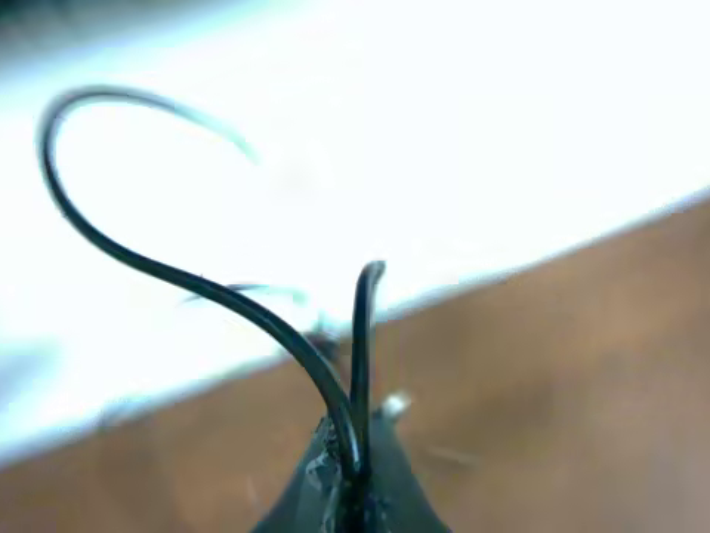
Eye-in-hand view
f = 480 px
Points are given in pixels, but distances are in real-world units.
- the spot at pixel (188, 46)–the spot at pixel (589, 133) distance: 39 cm
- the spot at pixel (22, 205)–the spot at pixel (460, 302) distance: 42 cm
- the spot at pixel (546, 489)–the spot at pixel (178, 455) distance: 37 cm
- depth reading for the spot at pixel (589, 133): 49 cm
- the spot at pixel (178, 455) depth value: 50 cm
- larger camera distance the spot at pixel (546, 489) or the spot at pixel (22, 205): The spot at pixel (546, 489)
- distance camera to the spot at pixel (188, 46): 30 cm
